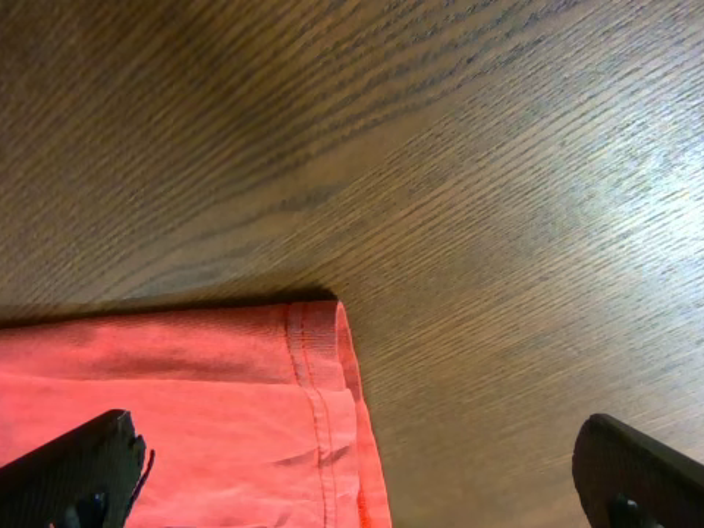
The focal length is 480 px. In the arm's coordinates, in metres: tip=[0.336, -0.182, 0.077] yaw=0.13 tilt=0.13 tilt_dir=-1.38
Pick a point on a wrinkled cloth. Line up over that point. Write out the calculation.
Wrinkled cloth: at (235, 380)
Where the gripper would land: (356, 232)
Offset right in the image ~ -0.052 m
Offset up in the image ~ -0.071 m
Image right, in the arm's axes = (cos(yaw), sin(yaw)) = (cos(0.13), sin(0.13)) = (0.992, 0.130)
Image up, in the arm's axes = (-sin(yaw), cos(yaw)) = (-0.130, 0.992)
Move = offset right * image right + offset up * image up = -0.052 * (0.992, 0.130) + (-0.071) * (-0.130, 0.992) = (-0.042, -0.077) m
Target = tip + move = (0.336, -0.182) + (-0.042, -0.077) = (0.294, -0.259) m
Length of the move = sqrt((-0.042)**2 + (-0.077)**2) = 0.088 m
Already lined up (within 0.02 m)? 0.088 >= 0.02, so no
